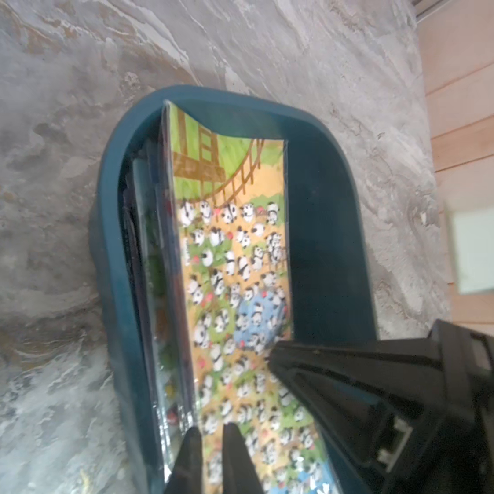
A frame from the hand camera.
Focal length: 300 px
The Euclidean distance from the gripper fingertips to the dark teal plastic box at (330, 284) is 134 mm.
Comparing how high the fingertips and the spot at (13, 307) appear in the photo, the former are lower.
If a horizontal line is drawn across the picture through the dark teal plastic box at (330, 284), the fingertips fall below it.
